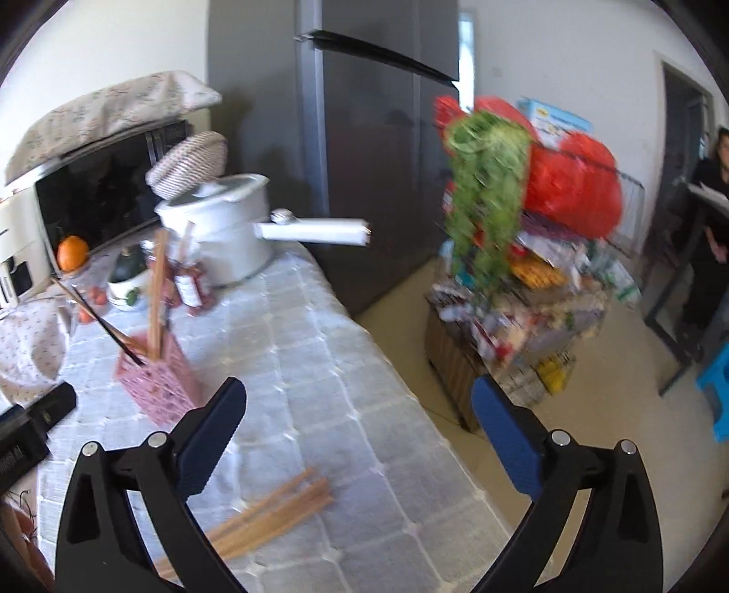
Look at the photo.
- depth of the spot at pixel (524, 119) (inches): 10.0
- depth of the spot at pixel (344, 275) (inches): 30.2
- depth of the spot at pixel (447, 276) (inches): 23.5
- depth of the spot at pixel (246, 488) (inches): 8.6
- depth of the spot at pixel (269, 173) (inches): 27.1
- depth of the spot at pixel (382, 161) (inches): 27.8
